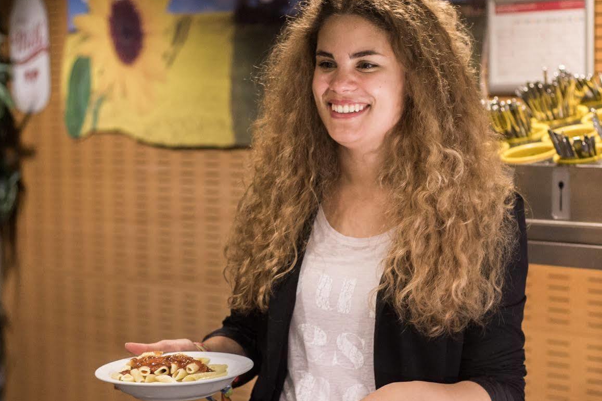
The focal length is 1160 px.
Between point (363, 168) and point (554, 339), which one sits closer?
point (363, 168)

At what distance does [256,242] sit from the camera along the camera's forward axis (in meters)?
1.94

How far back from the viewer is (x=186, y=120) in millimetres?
4326

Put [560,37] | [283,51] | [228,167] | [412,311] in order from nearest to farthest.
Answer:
[412,311] → [283,51] → [560,37] → [228,167]

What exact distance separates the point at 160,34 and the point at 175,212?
2.22 feet

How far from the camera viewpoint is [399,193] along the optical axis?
5.90ft

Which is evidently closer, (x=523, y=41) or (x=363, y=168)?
(x=363, y=168)

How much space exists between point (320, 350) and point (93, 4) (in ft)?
10.4

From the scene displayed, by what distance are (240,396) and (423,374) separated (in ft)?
8.38

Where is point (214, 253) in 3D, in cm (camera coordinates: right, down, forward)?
(-32, 20, 431)

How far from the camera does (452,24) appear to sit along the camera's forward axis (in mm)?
1864

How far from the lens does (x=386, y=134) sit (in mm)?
1861

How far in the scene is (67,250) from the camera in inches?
192

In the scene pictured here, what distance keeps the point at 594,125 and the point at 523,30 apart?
906 mm

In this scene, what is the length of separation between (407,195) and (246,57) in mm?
2391

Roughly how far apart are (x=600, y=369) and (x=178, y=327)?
1.83 meters

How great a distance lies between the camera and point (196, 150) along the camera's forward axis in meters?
4.31

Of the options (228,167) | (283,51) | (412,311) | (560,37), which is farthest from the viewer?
(228,167)

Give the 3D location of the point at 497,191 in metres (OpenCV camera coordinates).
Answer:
(0.31, -0.01, 1.80)

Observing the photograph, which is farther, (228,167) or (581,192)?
(228,167)

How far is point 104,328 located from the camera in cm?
473

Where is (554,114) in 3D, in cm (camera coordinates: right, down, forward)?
(58, -20, 266)

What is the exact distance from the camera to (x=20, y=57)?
496 centimetres
